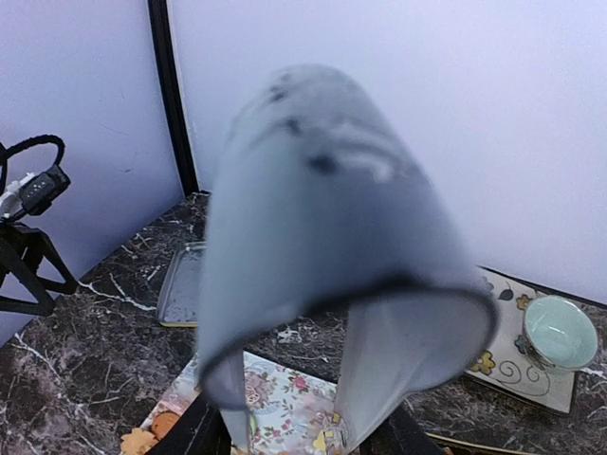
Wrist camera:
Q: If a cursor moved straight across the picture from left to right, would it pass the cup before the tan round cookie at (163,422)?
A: no
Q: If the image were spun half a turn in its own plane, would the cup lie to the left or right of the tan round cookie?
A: left
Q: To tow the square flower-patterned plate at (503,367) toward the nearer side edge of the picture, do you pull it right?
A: yes
